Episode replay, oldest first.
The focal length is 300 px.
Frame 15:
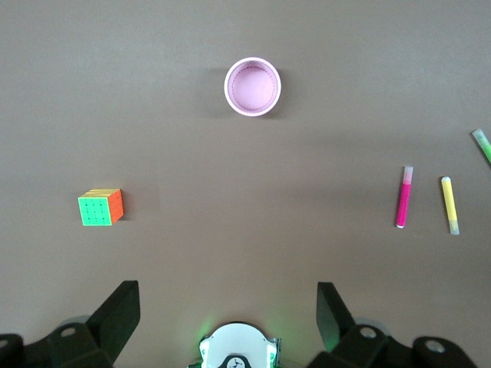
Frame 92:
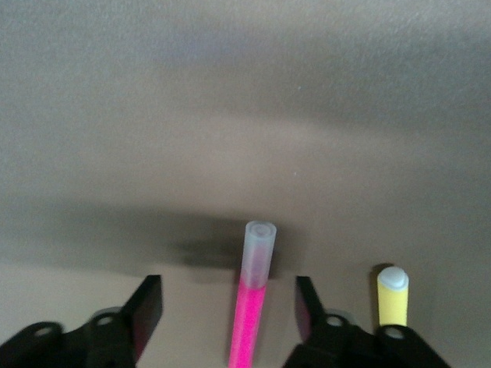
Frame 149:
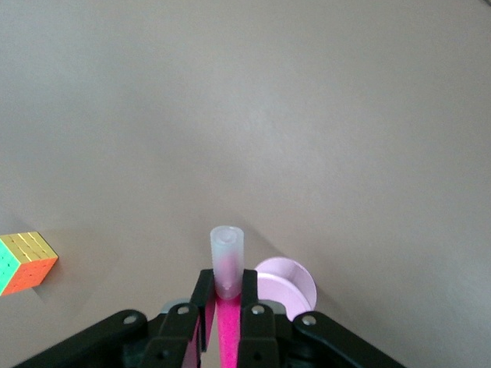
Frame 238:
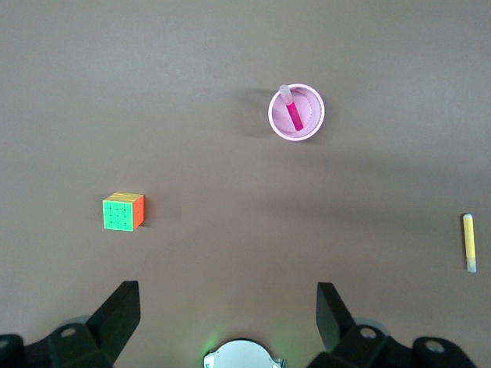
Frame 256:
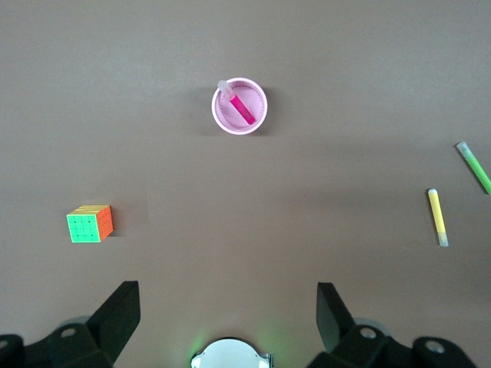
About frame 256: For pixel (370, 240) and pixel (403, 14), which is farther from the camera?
pixel (370, 240)
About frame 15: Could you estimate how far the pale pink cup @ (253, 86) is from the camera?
roughly 558 mm
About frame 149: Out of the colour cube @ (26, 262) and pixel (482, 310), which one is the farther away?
the colour cube @ (26, 262)
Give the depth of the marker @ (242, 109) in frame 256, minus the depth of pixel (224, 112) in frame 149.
139 mm
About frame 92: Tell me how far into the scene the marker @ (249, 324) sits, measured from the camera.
roughly 178 mm
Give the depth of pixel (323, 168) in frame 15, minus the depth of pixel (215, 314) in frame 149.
378 mm
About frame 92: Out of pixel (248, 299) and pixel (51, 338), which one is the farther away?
pixel (248, 299)
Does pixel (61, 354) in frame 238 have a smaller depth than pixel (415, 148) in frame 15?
yes
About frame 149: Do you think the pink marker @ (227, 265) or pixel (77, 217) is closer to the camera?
the pink marker @ (227, 265)
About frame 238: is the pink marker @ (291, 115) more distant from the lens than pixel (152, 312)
no
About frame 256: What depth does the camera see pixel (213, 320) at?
roughly 705 mm
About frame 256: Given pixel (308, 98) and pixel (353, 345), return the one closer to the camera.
pixel (353, 345)
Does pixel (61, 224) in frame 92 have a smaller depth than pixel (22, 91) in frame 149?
yes
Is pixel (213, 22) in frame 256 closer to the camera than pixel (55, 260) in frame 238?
yes
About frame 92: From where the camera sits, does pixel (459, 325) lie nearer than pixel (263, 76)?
no
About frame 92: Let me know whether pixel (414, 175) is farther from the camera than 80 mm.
yes
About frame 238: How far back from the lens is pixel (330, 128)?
roughly 583 mm
